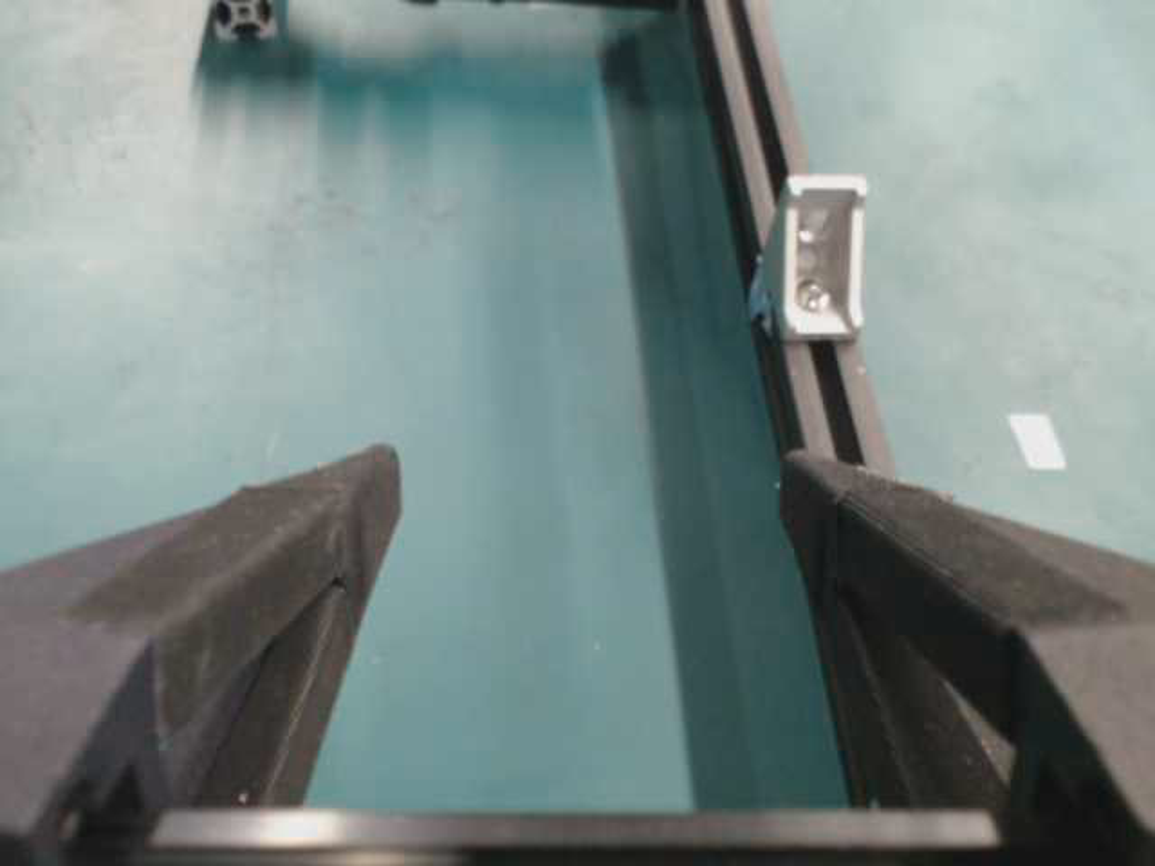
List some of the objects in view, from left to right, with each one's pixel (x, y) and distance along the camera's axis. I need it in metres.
1. silver metal corner bracket: [809, 273], 0.281 m
2. white paper piece: [1034, 433], 0.307 m

